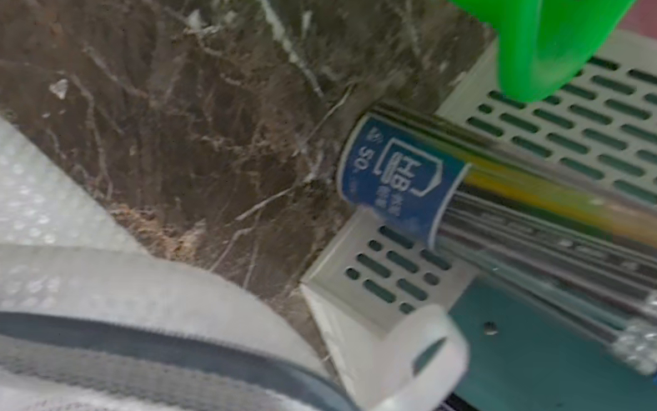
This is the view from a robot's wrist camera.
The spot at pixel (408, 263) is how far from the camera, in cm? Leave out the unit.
39.1
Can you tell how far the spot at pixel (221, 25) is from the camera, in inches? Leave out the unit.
9.4
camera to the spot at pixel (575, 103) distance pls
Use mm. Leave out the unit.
436
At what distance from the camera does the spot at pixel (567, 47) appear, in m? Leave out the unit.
0.290
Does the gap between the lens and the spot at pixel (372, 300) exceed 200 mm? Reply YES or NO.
YES.
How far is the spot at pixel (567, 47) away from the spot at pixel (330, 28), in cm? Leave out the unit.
10.3
